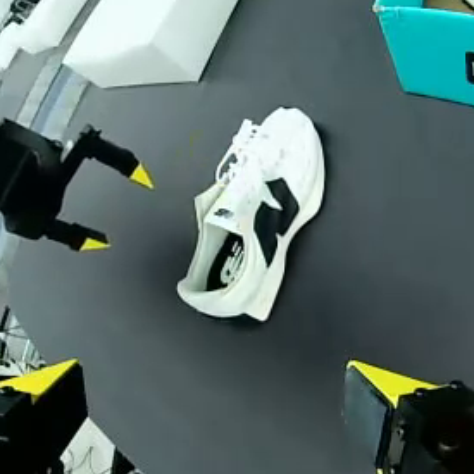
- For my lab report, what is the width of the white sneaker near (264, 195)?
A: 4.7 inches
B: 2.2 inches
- A
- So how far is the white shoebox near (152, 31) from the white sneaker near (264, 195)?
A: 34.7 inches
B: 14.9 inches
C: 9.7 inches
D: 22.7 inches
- B
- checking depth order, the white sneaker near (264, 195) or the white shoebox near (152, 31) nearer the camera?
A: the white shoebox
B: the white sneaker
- B
